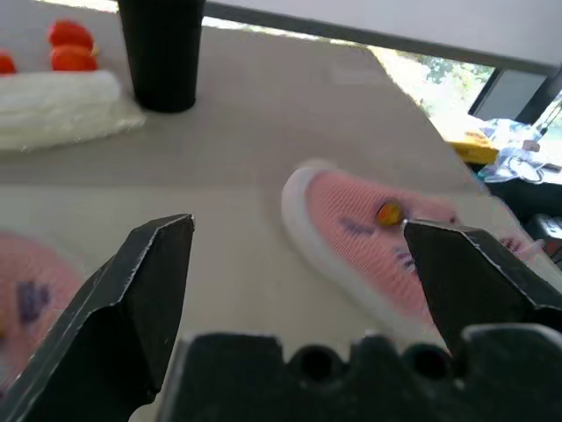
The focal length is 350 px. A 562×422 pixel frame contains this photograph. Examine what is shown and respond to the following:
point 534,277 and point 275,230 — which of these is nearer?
point 534,277

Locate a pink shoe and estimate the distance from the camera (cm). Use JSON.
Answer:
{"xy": [369, 243], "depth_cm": 25.1}

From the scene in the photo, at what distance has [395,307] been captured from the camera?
0.216m

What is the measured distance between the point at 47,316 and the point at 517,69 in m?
1.037

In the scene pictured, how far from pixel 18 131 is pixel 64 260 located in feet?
0.479

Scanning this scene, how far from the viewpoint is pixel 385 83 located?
0.547m

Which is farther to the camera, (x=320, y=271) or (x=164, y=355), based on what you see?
(x=320, y=271)

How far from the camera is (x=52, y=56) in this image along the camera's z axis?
0.367m

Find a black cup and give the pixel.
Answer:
(162, 52)

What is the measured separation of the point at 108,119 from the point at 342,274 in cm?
24.4

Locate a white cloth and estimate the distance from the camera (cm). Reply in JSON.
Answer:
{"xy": [57, 105], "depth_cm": 29.4}

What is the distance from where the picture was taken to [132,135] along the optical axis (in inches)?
11.92

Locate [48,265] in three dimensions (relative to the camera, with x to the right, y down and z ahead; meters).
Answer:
(-0.125, 0.030, 0.188)

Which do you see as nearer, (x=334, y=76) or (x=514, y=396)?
(x=514, y=396)

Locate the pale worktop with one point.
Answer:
(227, 184)

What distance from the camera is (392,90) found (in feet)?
1.738

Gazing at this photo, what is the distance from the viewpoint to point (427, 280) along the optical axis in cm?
9.1

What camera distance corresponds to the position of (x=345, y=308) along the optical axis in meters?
0.212

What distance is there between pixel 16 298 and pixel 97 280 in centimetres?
14.9

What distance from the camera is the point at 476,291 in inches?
2.77

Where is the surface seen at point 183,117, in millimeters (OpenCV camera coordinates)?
(-91, -92, 342)
